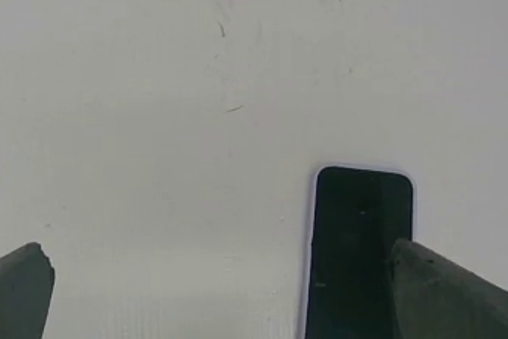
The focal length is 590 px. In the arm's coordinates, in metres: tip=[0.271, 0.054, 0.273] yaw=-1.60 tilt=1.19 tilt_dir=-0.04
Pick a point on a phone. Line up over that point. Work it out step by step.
Phone: at (363, 206)
Where the gripper would land: (216, 328)
Gap right in the picture ≈ 0.103 m
Gap up in the picture ≈ 0.081 m
Picture right, in the arm's axes = (cos(yaw), sin(yaw)) = (cos(-1.60), sin(-1.60)) = (-0.029, -1.000)
Picture up, in the arm's axes = (-sin(yaw), cos(yaw)) = (1.000, -0.029)
Move = gap right * picture right + gap up * picture up = 0.103 * (-0.029, -1.000) + 0.081 * (1.000, -0.029) = (0.078, -0.105) m
New position = tip + move = (0.271, 0.054) + (0.078, -0.105) = (0.349, -0.051) m
Length of the move = sqrt(0.078^2 + (-0.105)^2) = 0.131 m
Lined up before moving (within 0.02 m)? 0.131 >= 0.02, so no
